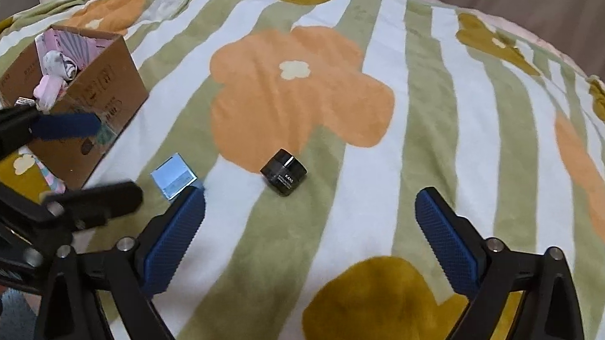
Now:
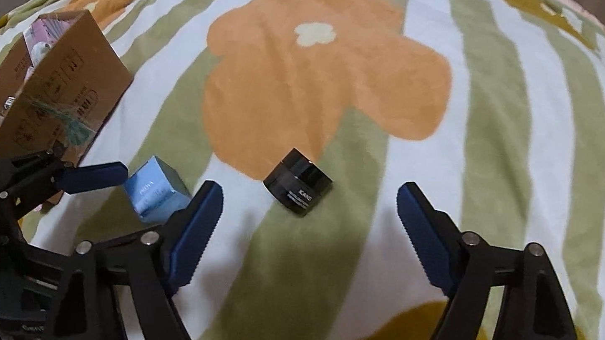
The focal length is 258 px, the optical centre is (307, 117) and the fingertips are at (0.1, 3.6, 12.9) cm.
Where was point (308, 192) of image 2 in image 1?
[291, 177]
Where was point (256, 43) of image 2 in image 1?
[250, 75]
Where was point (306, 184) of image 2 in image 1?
[290, 171]
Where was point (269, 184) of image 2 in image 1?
[264, 172]
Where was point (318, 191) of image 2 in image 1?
[298, 178]
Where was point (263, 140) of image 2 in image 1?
[258, 145]
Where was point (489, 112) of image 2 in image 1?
[423, 128]
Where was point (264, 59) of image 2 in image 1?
[257, 88]
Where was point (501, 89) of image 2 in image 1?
[434, 111]
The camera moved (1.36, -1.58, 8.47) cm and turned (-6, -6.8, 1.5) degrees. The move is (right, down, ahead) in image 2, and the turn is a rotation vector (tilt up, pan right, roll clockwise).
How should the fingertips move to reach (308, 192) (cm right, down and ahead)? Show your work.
In image 1: (291, 177)
Lens distortion: small
Corrected for the turn = (291, 177) rotated by (6, 6.8, -1.5) degrees = (323, 149)
Shift in y = 149 - 192 = -43 px
Pixels from centre = 149 - 117 = 32 px
Depth = (focal length * move down - pixels from centre * move ahead) / shift = (258 * (-1.58) - 32 * 8.47) / (-43) = (-407.64 - 271.04) / (-43) = -678.68 / (-43) = 15.8 cm
Right of the camera = (x - centre x) * depth / focal length = (308 - 307) * 15.8 / 258 = 0.1 cm
Down from the camera = (y - centre y) * depth / focal length = (192 - 117) * 15.8 / 258 = 4.6 cm
Offset = (right, down, depth) - fingertips = (0.1, 4.6, 15.8) - (0.1, 3.6, 12.9) = (0.0, 1.0, 2.9) cm
If I closed now, would that point be between the fingertips? no
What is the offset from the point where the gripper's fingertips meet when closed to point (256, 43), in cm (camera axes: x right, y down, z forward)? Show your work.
In image 1: (250, 75)
Lens distortion: small
Corrected for the turn = (250, 75) rotated by (6, 6.8, -1.5) degrees = (279, 49)
Shift in x = 279 - 256 = 23 px
Pixels from centre = 279 - 307 = -28 px
Depth = (focal length * move right - pixels from centre * move ahead) / shift = (258 * 1.36 - (-28) * 8.47) / 23 = (350.88 - (-237.16)) / 23 = 588.04 / 23 = 25.6 cm
Right of the camera: about -5.2 cm
Down from the camera: about -7.7 cm
Offset = (right, down, depth) - fingertips = (-5.2, -7.7, 25.6) - (0.1, 3.6, 12.9) = (-5.3, -11.3, 12.7) cm
If I closed now, would that point be between the fingertips? no
